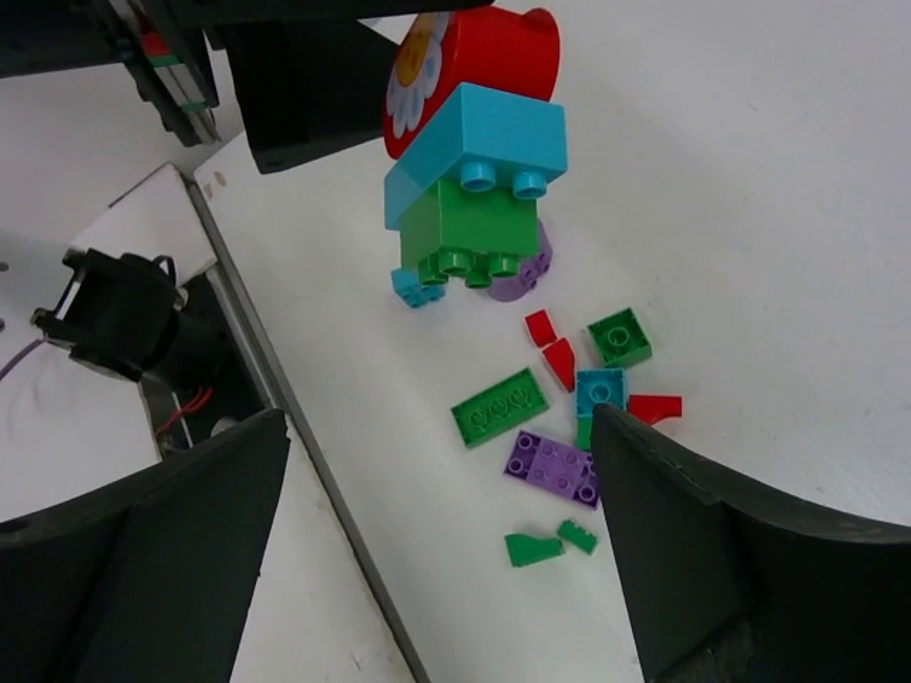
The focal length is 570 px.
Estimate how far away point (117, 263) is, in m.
0.401
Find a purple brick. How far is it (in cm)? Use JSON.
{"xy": [514, 288], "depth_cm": 41.7}
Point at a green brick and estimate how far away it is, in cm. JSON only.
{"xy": [510, 401], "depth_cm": 39.3}
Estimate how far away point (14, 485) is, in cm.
56.1
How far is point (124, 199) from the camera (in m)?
0.668
